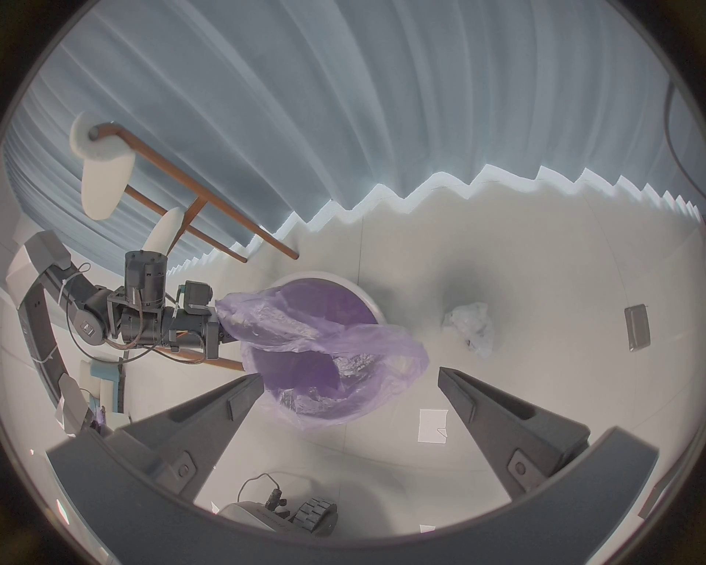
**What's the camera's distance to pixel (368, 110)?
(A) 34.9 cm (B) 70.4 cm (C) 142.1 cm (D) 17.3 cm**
(A) 34.9 cm

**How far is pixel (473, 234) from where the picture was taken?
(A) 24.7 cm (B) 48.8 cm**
(B) 48.8 cm

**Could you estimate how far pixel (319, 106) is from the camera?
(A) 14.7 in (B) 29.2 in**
(A) 14.7 in

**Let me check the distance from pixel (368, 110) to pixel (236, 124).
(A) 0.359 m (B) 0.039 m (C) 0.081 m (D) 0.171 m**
(A) 0.359 m

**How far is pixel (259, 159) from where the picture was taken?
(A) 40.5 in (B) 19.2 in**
(B) 19.2 in

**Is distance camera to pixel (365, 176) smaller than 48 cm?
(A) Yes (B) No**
(B) No

